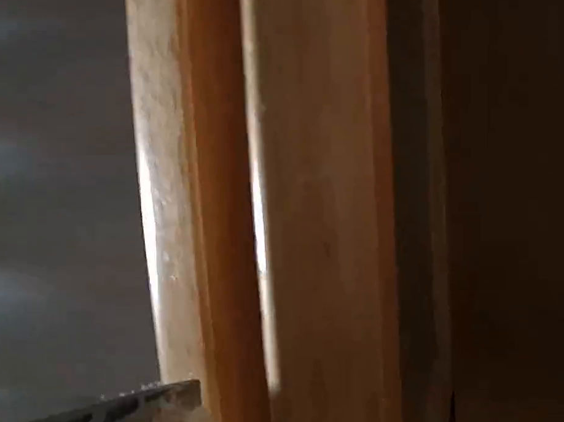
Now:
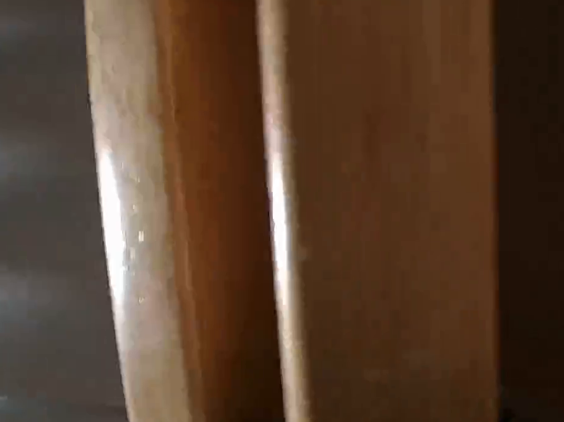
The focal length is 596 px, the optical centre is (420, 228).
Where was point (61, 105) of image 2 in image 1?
[49, 104]
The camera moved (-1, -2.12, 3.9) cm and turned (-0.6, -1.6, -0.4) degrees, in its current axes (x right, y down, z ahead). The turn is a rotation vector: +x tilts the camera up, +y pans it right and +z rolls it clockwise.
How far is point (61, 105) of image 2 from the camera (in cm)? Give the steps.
In image 1: (49, 104)
Lens distortion: too large to triangulate
Depth by eye ~ 89.1 cm
